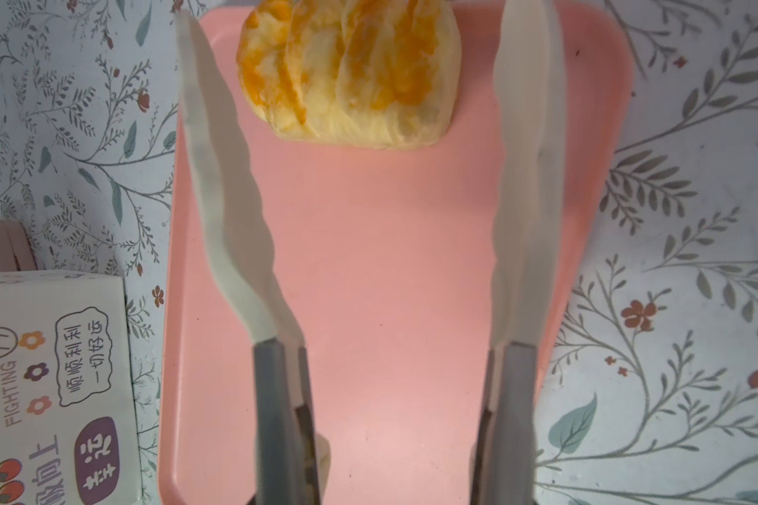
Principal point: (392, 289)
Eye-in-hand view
Locate the orange-yellow oval fake bread relative to the gripper fingertips. Express the answer as x, y, z in meters on the camera axes x right, y down, z forward. -> -0.018, -0.138, 0.046
